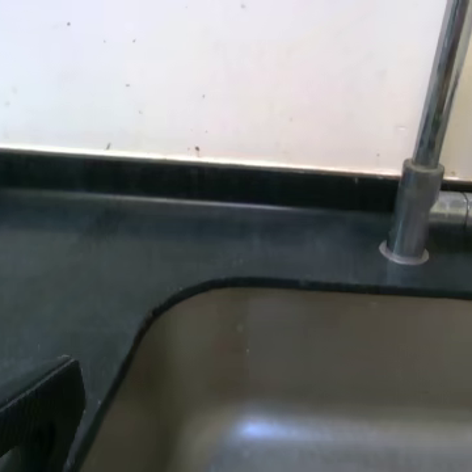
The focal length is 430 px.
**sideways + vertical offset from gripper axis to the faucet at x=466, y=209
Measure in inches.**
Move 6 inches right and 3 inches down.

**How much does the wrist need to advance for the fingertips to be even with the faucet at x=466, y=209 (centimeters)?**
30 centimeters or so.

